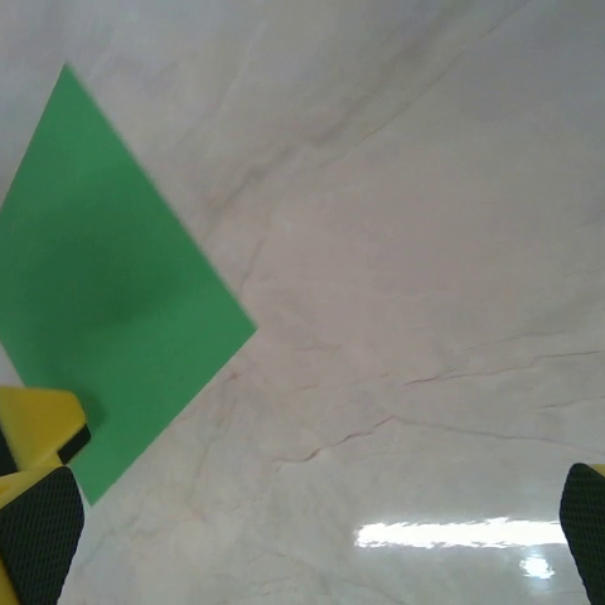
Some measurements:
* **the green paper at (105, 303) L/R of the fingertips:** left
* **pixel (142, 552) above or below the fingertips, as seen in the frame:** below
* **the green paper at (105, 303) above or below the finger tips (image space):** above
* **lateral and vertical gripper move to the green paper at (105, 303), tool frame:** 125 mm left; 55 mm down
